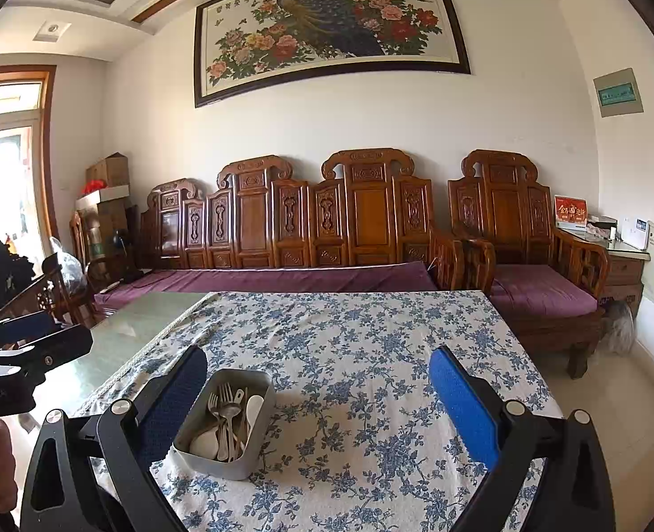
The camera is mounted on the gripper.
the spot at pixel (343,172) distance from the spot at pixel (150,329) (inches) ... 49.4
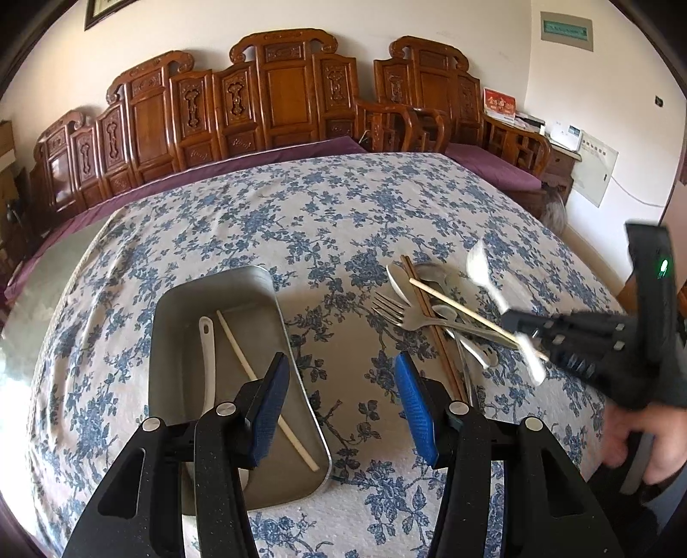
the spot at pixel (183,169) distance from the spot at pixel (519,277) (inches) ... 54.4
